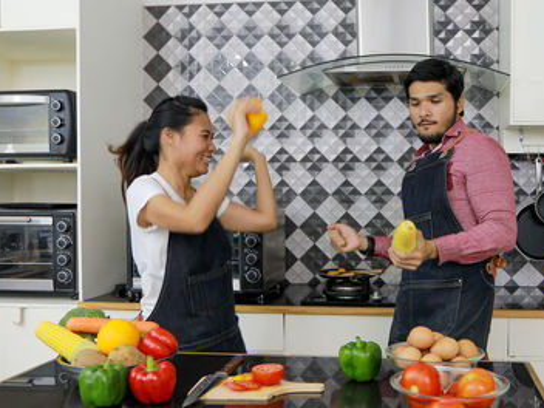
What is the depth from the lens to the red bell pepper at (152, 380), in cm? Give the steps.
Edges: (151, 356), (151, 405)
Real span across the line of sight ~ 9.4 cm
Span in pixels = 405 - 356 = 49 px
Focal length ~ 610 px
Depth = focal length * real span / span in pixels = 610 * 9.4 / 49 = 117.0 cm
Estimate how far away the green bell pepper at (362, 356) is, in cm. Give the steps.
Edges: (359, 336), (359, 382)
Real span across the line of sight ~ 9.9 cm
Span in pixels = 382 - 336 = 46 px
Depth = focal length * real span / span in pixels = 610 * 9.9 / 46 = 131.3 cm
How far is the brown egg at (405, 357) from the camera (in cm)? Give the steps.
Edges: (393, 354), (422, 354)
Real span across the line of sight ~ 6.1 cm
Span in pixels = 422 - 393 = 29 px
Depth = focal length * real span / span in pixels = 610 * 6.1 / 29 = 128.3 cm
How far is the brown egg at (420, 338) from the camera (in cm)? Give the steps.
Edges: (406, 338), (435, 338)
Real span across the line of sight ~ 6.3 cm
Span in pixels = 435 - 406 = 29 px
Depth = focal length * real span / span in pixels = 610 * 6.3 / 29 = 132.5 cm
